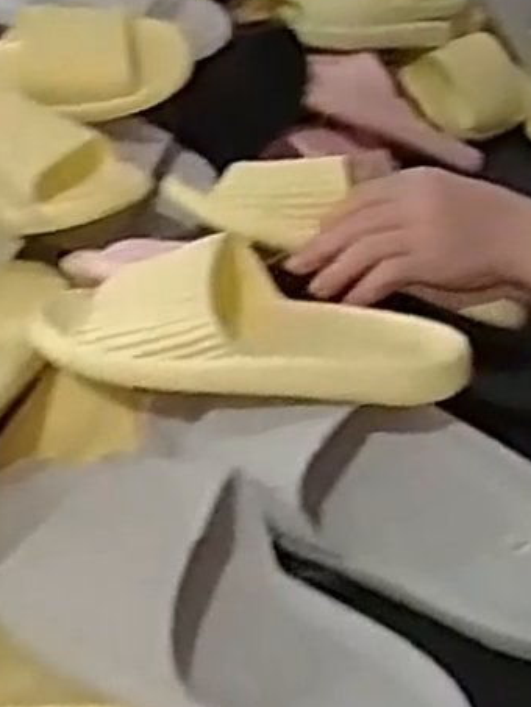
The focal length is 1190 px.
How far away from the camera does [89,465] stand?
64.0cm

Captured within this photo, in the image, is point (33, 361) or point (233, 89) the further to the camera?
point (233, 89)

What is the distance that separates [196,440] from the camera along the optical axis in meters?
0.66

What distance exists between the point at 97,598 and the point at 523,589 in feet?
0.69

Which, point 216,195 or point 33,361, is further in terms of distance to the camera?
point 216,195

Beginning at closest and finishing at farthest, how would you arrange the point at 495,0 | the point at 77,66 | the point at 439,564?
the point at 439,564 < the point at 77,66 < the point at 495,0

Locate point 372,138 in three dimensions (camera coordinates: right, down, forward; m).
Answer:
(0.103, -0.207, 1.127)

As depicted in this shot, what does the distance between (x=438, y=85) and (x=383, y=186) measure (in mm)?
525

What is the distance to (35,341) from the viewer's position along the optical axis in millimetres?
667

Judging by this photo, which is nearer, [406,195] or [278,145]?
[406,195]

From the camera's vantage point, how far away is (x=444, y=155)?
3.674 ft

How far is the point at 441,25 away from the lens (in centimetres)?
122.1

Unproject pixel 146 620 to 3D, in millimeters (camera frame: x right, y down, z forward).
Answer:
(-54, 119, 558)

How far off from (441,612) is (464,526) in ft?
0.15

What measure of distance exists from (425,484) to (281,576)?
0.09 meters

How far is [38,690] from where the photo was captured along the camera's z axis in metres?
0.59

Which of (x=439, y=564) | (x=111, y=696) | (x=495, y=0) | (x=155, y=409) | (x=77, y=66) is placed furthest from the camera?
(x=495, y=0)

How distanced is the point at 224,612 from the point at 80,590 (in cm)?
7.5

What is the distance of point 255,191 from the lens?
76.8cm

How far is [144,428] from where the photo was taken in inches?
27.59

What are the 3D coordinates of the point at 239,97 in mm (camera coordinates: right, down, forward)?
(-22, -214, 977)

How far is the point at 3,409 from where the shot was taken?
2.212 ft

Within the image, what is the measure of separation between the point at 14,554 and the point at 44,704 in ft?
0.23
